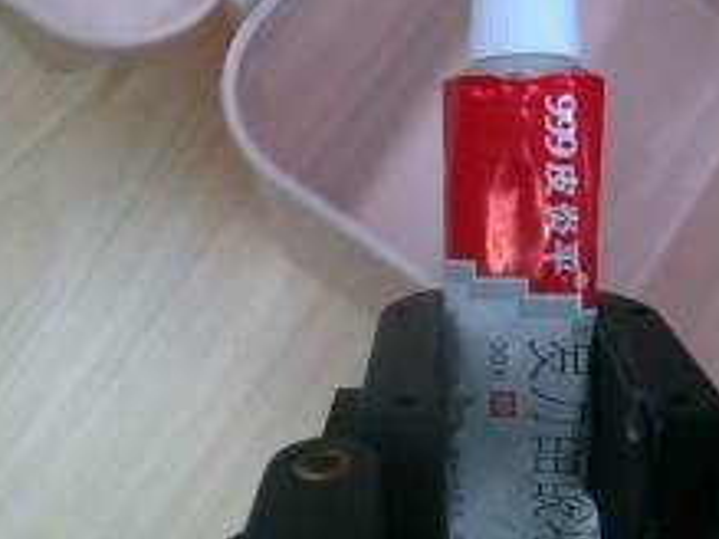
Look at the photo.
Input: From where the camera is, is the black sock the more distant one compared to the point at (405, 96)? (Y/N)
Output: black sock not found
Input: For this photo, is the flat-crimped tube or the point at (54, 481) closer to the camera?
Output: the flat-crimped tube
